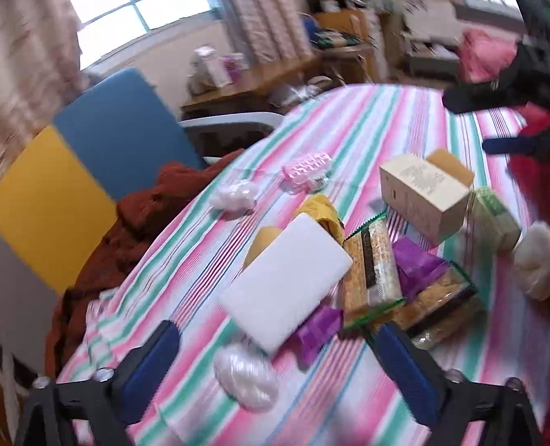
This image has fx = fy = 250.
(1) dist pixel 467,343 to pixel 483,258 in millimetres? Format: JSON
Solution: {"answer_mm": 91}
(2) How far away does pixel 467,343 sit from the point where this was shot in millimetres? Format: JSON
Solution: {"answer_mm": 143}
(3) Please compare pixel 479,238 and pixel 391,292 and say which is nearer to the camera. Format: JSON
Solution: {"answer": "pixel 391,292"}
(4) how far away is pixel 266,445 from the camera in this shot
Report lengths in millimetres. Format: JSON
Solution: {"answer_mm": 141}
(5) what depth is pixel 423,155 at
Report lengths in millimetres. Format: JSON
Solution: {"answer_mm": 321}
